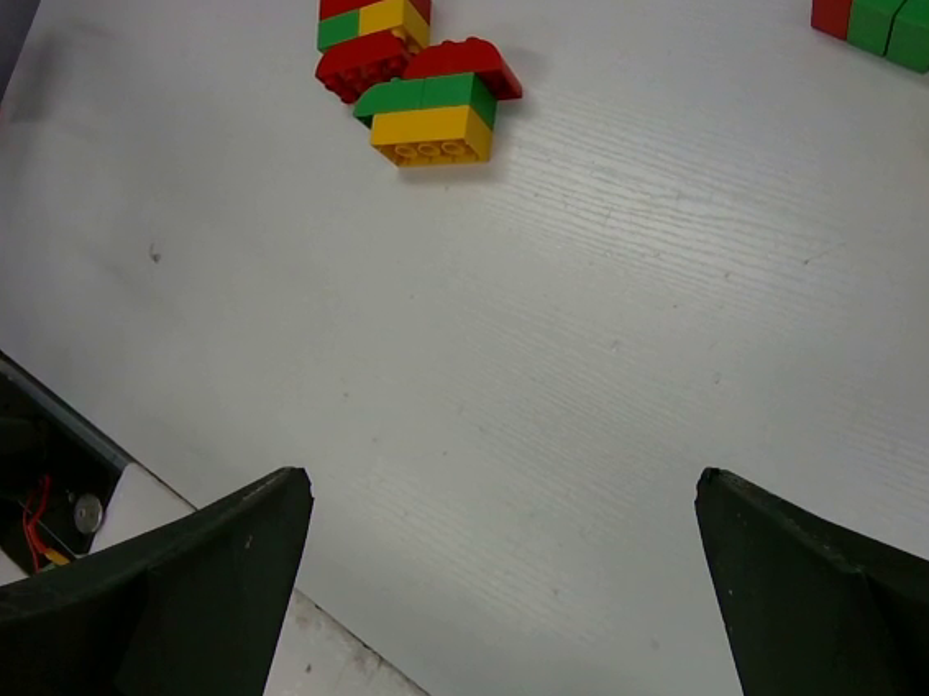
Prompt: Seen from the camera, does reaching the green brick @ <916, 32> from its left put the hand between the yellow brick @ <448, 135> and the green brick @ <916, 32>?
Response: Yes

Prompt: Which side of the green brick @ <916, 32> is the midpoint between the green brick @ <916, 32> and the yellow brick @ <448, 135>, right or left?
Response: Left

